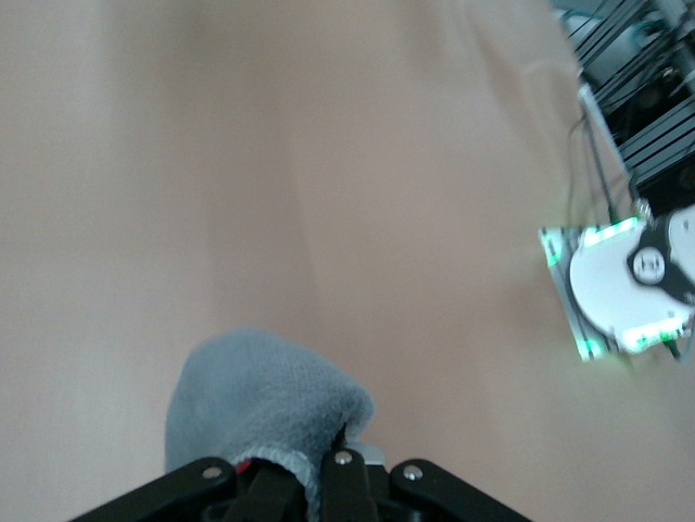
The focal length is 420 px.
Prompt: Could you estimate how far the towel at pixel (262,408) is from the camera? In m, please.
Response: 0.140 m

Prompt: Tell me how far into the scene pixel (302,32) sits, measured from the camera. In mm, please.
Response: 621 mm

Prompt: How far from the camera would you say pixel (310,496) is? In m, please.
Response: 0.115 m

